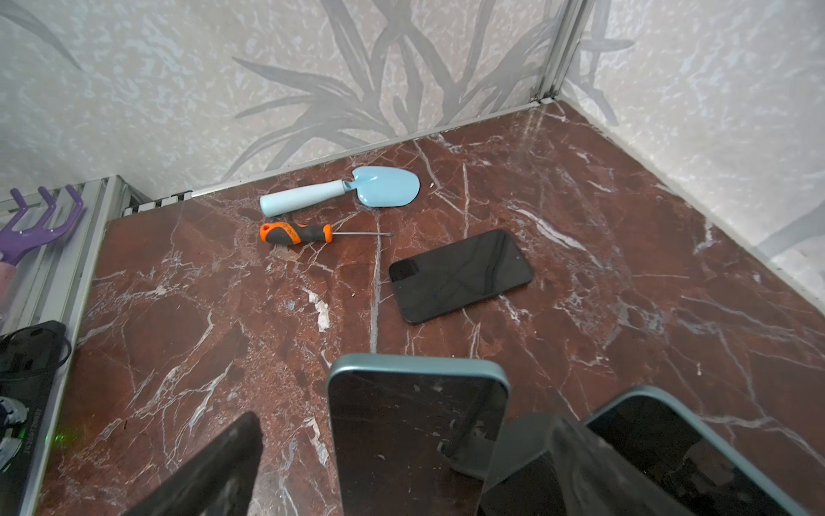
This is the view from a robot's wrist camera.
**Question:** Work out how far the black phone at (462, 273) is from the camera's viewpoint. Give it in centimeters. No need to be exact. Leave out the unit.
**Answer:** 31

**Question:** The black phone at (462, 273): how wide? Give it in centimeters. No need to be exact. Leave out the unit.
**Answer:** 7

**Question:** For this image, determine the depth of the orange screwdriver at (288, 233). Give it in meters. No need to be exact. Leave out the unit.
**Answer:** 0.33

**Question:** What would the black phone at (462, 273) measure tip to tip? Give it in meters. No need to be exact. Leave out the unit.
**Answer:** 0.15

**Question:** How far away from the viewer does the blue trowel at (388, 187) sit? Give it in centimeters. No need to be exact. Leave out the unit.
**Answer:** 37

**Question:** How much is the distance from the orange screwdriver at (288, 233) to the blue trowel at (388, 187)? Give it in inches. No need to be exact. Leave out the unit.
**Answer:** 5

